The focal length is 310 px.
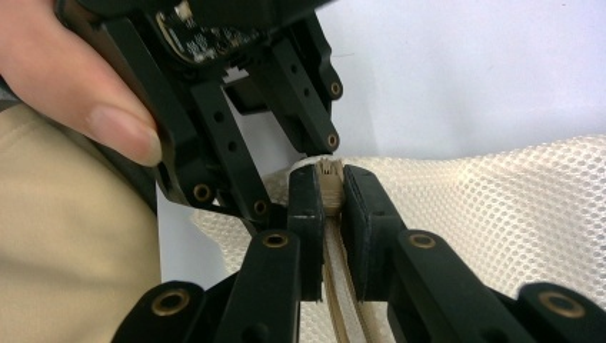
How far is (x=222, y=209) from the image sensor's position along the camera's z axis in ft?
0.39

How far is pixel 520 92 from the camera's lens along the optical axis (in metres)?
0.18

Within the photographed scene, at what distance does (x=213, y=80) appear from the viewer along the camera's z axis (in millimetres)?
107

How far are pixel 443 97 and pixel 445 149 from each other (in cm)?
3.2

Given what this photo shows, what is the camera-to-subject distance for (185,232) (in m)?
0.18

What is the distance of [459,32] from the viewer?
0.637 feet

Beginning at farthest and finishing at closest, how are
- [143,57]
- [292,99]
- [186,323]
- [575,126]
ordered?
[575,126]
[292,99]
[143,57]
[186,323]

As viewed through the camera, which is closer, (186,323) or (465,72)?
(186,323)

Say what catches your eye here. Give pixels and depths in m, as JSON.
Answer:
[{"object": "zipper tape", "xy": [336, 285], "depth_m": 0.098}]

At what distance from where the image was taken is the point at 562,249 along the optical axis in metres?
0.15

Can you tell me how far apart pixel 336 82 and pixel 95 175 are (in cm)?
18.8

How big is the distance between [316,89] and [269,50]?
3.4cm

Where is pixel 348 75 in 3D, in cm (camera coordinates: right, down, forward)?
(2.8, -5.9, 18.9)

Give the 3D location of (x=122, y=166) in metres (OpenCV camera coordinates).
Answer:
(-0.140, -0.004, 0.240)

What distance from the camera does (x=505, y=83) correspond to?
7.31 inches

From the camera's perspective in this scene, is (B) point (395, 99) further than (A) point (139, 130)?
Yes

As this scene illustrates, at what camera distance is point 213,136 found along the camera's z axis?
0.10 meters

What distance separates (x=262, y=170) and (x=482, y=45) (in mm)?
157
